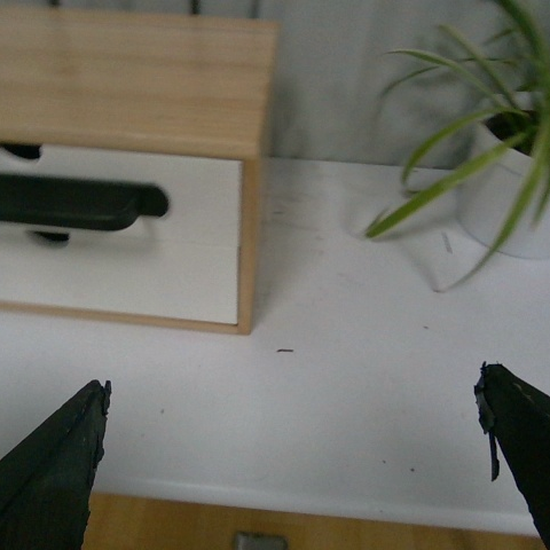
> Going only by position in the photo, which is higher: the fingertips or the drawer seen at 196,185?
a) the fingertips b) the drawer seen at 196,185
b
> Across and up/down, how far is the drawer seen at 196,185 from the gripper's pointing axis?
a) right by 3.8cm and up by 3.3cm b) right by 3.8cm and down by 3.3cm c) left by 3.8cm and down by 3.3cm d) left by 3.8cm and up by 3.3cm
c
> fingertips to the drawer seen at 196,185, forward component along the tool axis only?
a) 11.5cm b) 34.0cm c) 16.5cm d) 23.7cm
d
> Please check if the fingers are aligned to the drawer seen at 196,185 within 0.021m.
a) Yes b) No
b
